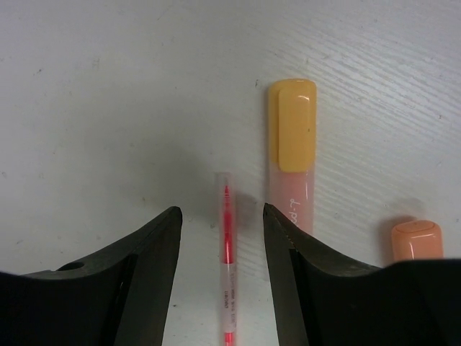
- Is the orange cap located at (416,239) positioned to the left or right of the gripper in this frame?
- right
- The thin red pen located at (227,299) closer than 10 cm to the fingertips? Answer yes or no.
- yes
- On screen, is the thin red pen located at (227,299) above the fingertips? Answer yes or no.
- no
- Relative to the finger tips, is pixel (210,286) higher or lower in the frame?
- lower
